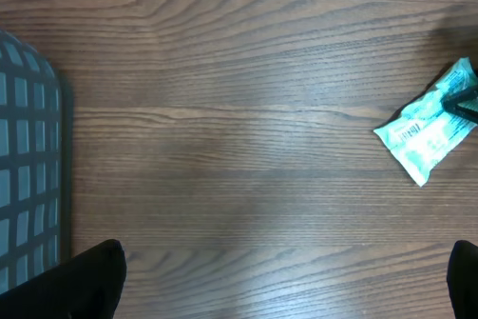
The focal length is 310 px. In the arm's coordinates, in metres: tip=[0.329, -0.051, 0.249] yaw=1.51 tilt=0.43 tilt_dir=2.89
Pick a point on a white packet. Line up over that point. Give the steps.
White packet: at (420, 137)
Going straight down, the gripper lands at: (260, 170)
Error right in the picture: about 0.182 m
Error up in the picture: about 0.040 m
Picture right, in the arm's axes = (cos(yaw), sin(yaw)) = (cos(1.51), sin(1.51)) = (0.061, 0.998)
Picture up, in the arm's axes = (-sin(yaw), cos(yaw)) = (-0.998, 0.061)
Move = error right * picture right + error up * picture up = 0.182 * (0.061, 0.998) + 0.040 * (-0.998, 0.061) = (-0.029, 0.184) m
Goal = tip + move = (0.329, -0.051) + (-0.029, 0.184) = (0.300, 0.133) m
Length of the move = sqrt((-0.029)^2 + 0.184^2) = 0.186 m
Lined up to begin with (within 0.02 m)? 0.186 >= 0.02, so no
